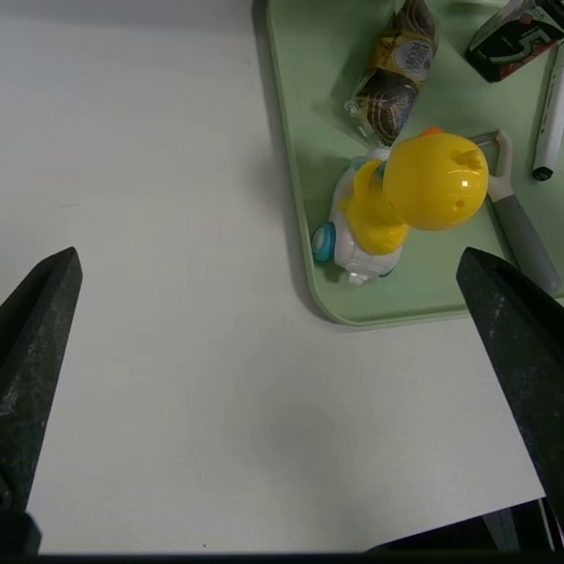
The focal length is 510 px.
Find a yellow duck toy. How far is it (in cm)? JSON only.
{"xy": [412, 186], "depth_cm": 26.4}
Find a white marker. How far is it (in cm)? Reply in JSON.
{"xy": [562, 77], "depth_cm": 45.2}
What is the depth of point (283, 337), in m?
0.334
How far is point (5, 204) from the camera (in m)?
0.297
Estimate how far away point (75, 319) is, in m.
0.297
